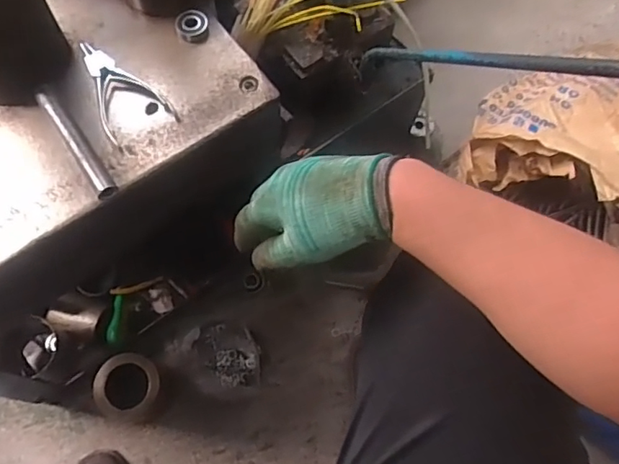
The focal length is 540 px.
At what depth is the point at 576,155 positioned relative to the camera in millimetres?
806

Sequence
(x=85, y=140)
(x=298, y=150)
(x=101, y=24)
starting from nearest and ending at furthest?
(x=85, y=140) < (x=101, y=24) < (x=298, y=150)

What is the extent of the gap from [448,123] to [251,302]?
48.7cm

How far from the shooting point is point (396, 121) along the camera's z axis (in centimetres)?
96.8

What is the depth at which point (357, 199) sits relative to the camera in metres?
0.396

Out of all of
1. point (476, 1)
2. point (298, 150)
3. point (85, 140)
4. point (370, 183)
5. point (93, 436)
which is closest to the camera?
point (370, 183)

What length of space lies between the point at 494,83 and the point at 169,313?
66.7 cm

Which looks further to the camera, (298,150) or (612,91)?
(612,91)

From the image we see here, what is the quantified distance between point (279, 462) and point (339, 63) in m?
0.601

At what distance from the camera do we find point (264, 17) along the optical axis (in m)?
0.673

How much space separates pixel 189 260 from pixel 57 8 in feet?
1.474

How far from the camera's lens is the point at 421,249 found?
40.1 centimetres

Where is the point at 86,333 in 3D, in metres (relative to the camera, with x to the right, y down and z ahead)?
(-0.346, 0.157, 0.836)

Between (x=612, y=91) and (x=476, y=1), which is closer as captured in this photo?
(x=612, y=91)

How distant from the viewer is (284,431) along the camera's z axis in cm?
87.0

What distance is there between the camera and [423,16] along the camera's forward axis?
1259 millimetres

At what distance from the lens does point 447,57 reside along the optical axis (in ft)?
1.706

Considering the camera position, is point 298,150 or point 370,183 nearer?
point 370,183

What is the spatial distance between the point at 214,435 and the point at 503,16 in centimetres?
102.4

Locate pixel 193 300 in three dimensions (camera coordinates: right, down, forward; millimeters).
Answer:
(-197, 116, 918)

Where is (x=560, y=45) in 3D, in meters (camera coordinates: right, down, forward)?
(0.542, -0.406, 1.192)

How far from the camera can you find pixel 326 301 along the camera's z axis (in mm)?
949

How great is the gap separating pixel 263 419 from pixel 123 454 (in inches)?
8.65
